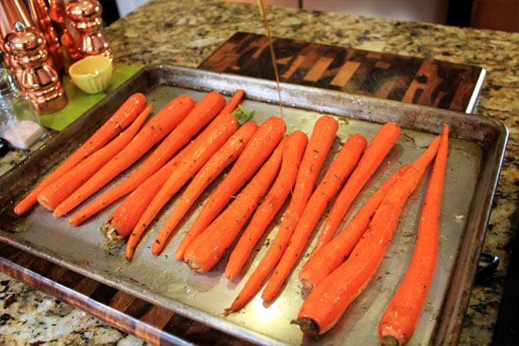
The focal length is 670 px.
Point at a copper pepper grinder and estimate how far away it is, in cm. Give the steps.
Location: (35, 69)
Endpoints: (15, 23), (54, 110)
Size in the image = sqrt((54 - 15)^2 + (110 - 23)^2) = 95 px
Real size: about 11.7 cm
Distance from the camera = focal length * real size / size in the image = 670 * 11.7 / 95 = 82.5 cm
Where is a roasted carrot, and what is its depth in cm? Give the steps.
Location: (361, 255)
Endpoints: (309, 334), (439, 136)
Size in the image = sqrt((439 - 309)^2 + (334 - 136)^2) = 237 px
Real size: about 22.0 cm
Distance from the camera = focal length * real size / size in the image = 670 * 22.0 / 237 = 62.2 cm
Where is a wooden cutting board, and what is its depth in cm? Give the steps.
Location: (352, 69)
Endpoints: (215, 51), (478, 88)
Size in the image = sqrt((478 - 215)^2 + (88 - 51)^2) = 266 px
Real size: about 34.6 cm
Distance from the camera = focal length * real size / size in the image = 670 * 34.6 / 266 = 87.2 cm
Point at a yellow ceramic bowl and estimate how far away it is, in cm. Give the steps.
Location: (91, 73)
Endpoints: (71, 77), (112, 69)
Size in the image = sqrt((112 - 71)^2 + (77 - 69)^2) = 42 px
Real size: about 5.4 cm
Distance from the camera = focal length * real size / size in the image = 670 * 5.4 / 42 = 86.1 cm
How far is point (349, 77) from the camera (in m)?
0.860
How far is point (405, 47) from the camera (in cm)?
93.4
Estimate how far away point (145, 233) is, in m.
0.690
